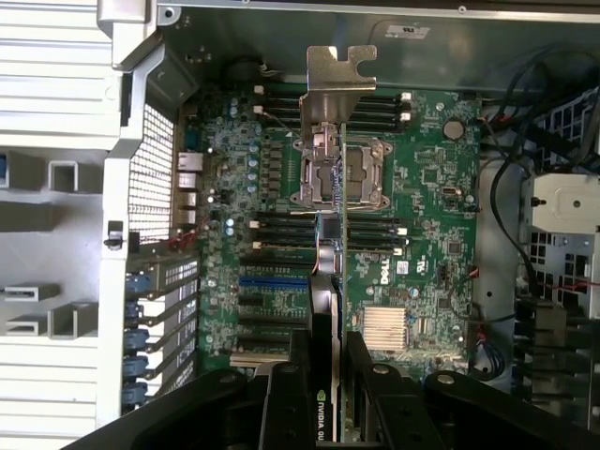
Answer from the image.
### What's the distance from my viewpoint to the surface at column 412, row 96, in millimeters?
Around 379 mm.

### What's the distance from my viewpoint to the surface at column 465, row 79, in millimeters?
Around 354 mm.

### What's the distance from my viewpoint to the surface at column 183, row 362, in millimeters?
Around 349 mm.

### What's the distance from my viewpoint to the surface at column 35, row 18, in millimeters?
Around 406 mm.

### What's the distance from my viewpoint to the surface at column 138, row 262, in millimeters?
Around 269 mm.

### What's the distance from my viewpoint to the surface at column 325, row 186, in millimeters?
Around 379 mm.

